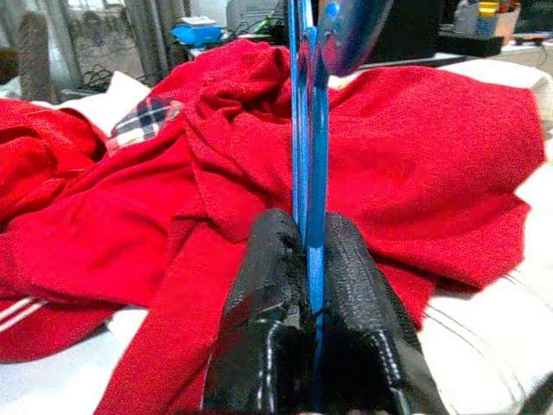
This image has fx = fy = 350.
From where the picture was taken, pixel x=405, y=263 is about 17.1 cm away.
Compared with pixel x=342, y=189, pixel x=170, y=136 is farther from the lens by 7.6 cm.
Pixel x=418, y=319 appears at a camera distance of 16.2 cm.
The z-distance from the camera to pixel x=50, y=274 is 18.1 cm.
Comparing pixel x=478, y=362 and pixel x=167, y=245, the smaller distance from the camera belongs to pixel x=478, y=362.
